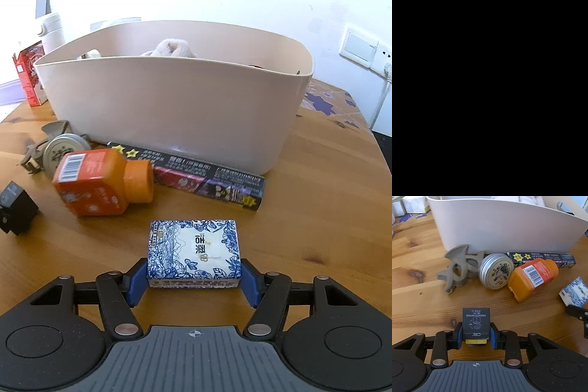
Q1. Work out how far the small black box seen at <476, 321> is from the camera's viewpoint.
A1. It's about 12.8 cm away.

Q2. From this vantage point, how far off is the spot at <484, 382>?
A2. Roughly 4.5 cm.

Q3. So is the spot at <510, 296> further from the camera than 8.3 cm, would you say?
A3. yes

